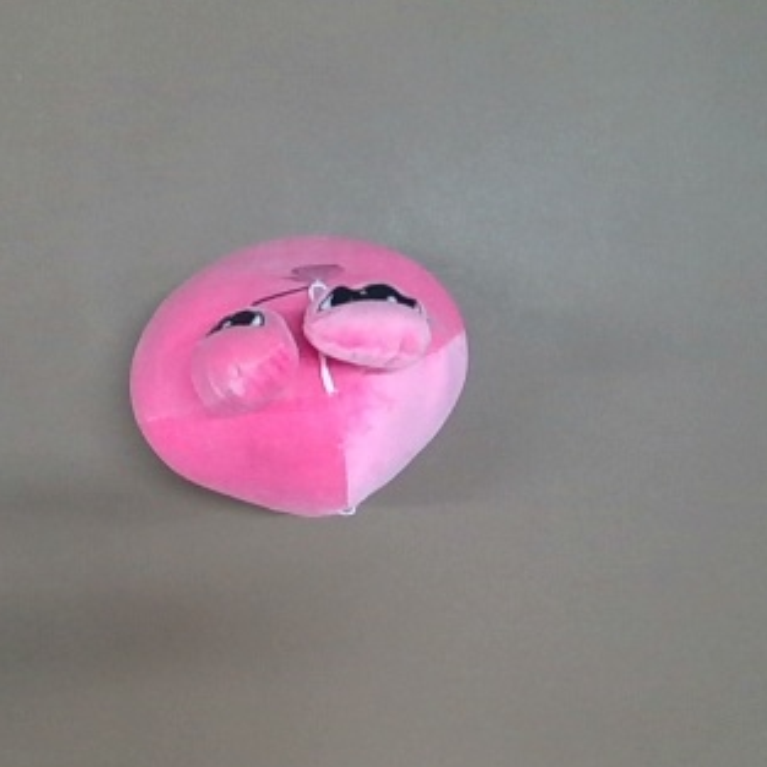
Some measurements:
Depth to the plush, please. Answer: approx. 448 millimetres
Give me the width of the plush, please. Answer: approx. 170 millimetres
